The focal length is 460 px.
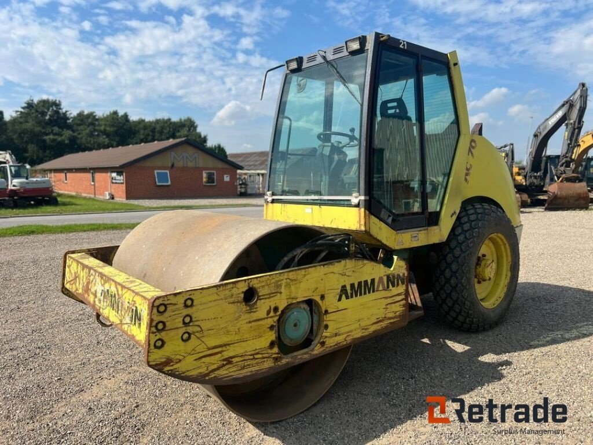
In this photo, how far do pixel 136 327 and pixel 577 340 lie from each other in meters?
3.84

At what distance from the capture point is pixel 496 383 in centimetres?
339

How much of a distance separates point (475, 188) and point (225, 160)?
93.6 ft

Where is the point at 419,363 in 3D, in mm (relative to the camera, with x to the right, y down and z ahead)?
(994, 1139, 3742)

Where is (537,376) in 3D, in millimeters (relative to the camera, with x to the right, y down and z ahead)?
(1806, 1158, 3477)

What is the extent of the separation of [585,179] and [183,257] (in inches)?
929

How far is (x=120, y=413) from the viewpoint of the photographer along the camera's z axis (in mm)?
3025

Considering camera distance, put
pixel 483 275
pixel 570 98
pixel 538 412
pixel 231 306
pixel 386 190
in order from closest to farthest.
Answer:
pixel 231 306, pixel 538 412, pixel 386 190, pixel 483 275, pixel 570 98

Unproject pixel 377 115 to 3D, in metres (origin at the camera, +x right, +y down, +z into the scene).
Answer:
(0.62, -0.82, 3.56)

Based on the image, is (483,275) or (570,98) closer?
(483,275)

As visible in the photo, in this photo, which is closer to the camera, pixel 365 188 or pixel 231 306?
pixel 231 306

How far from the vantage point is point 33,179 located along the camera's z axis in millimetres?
22219

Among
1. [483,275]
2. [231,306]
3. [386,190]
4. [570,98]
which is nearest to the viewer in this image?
[231,306]

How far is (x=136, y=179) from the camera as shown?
2788 centimetres

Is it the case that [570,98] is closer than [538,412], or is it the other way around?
[538,412]

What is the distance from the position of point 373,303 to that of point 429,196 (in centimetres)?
127

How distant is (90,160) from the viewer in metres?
34.1

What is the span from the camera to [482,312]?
13.8ft

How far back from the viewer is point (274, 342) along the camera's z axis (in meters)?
2.72

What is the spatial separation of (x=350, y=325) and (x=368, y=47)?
6.85 ft

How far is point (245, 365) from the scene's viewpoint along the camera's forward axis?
262cm

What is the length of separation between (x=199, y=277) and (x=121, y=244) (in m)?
1.39

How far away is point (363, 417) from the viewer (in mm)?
2973
